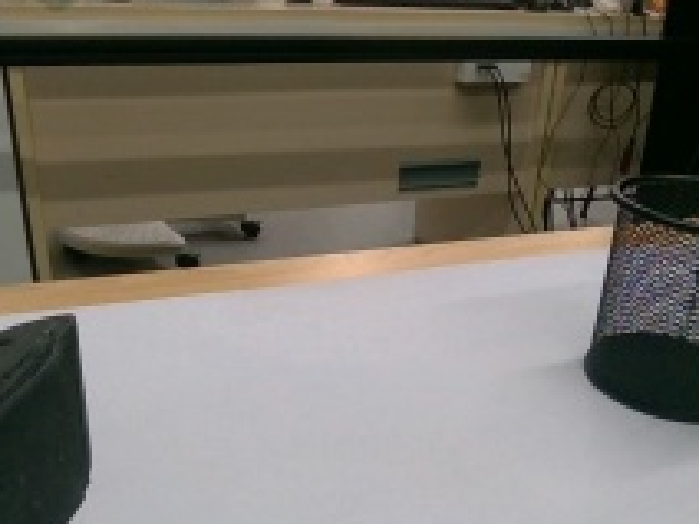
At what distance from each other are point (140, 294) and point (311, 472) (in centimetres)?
25.0

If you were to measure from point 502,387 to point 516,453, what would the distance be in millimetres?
56

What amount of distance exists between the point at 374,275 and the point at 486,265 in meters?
0.087

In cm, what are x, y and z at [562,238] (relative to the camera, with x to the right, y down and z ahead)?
(18.5, -1.9, 63.4)

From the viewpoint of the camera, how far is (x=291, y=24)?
56.25 inches

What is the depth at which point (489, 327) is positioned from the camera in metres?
0.426

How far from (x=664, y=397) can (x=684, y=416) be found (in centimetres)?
1.3

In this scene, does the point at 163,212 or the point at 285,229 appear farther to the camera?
the point at 285,229

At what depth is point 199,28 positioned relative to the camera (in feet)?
4.456

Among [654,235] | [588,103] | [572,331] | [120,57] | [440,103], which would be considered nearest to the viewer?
[654,235]

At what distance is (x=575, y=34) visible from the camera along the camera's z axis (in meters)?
1.653

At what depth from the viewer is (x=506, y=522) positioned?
10.55 inches

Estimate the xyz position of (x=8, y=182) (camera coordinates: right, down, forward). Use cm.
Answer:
(-63.5, -14.6, 130.8)

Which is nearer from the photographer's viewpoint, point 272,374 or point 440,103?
point 272,374

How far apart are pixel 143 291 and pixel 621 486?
33.4cm

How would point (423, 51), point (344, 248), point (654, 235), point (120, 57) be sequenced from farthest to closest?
point (344, 248) → point (423, 51) → point (120, 57) → point (654, 235)

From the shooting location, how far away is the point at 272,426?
0.318 meters

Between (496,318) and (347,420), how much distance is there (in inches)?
5.93

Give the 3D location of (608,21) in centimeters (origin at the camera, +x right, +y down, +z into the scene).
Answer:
(59.0, -54.9, 168.5)

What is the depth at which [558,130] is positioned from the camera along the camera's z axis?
5.744 ft

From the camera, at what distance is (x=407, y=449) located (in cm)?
30.8

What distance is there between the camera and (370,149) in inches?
63.17

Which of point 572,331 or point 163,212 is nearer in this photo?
point 572,331
